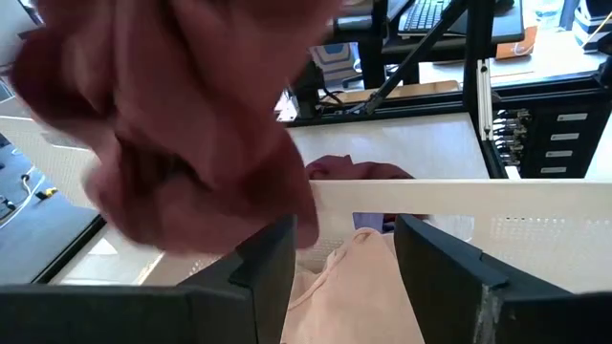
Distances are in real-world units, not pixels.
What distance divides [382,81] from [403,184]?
2.787 feet

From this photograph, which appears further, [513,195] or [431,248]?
[513,195]

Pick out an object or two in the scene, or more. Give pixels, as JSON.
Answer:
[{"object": "blurred mass", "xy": [182, 124]}]

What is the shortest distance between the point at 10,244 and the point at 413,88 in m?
2.922

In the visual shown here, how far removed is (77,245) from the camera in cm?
57.9

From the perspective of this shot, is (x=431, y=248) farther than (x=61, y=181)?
No

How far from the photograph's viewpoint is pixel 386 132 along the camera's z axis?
0.657 m

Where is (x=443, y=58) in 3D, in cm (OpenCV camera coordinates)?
(35.6, -30.8, 81.4)

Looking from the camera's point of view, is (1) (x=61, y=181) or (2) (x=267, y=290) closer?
(2) (x=267, y=290)

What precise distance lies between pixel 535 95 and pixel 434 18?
1.381 ft

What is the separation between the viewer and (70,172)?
0.536m

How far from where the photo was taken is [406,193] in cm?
20.2

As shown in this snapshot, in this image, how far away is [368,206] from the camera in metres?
0.217

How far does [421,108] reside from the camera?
26.59 inches

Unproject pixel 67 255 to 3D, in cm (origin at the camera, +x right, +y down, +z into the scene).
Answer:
(-44.2, 14.7, 56.0)

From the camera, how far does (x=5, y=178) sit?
10.338ft

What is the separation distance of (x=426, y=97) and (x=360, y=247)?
563mm

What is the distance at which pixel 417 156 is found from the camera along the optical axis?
574 mm
